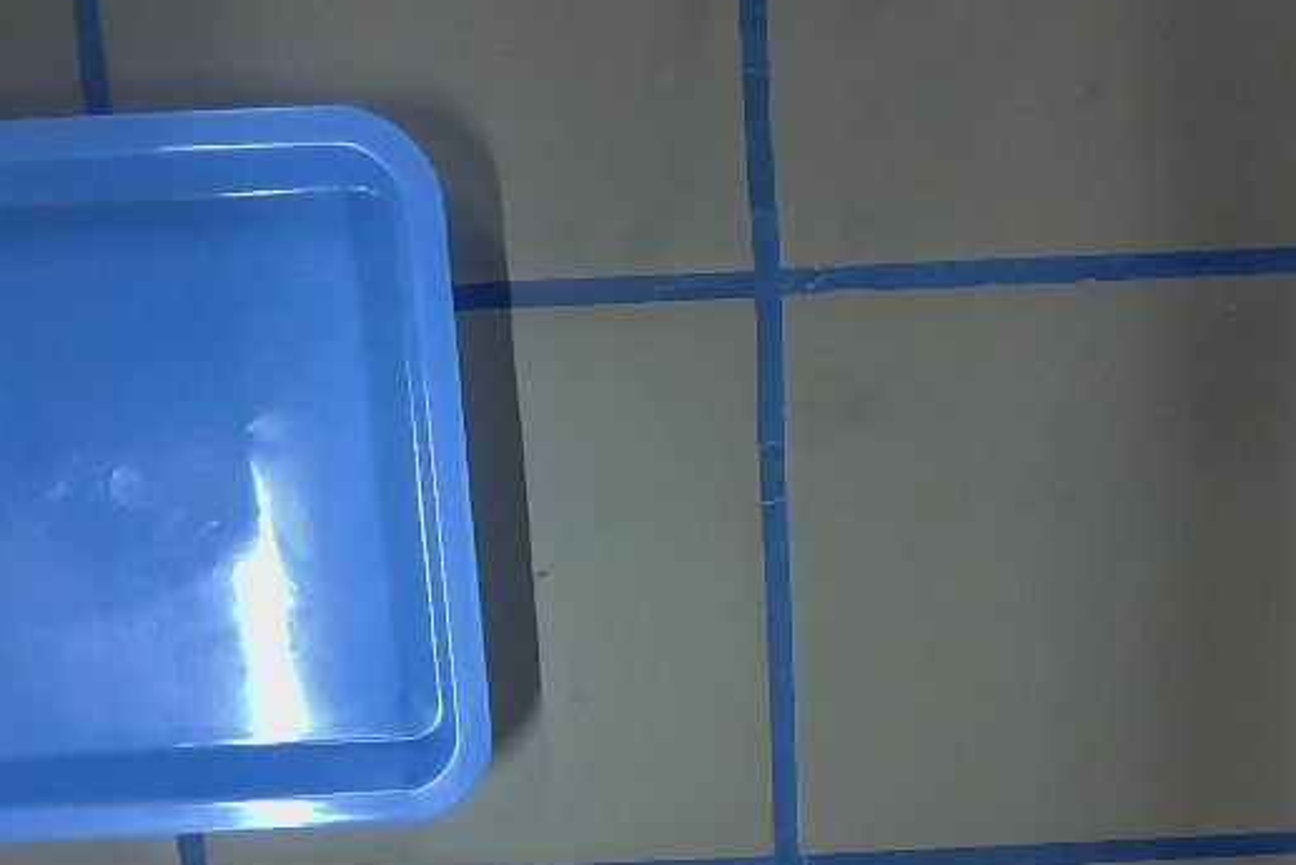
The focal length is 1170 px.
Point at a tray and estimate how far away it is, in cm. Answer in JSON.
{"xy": [216, 610], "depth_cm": 46.5}
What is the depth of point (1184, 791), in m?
0.487
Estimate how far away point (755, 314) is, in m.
0.448
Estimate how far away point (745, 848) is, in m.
0.489
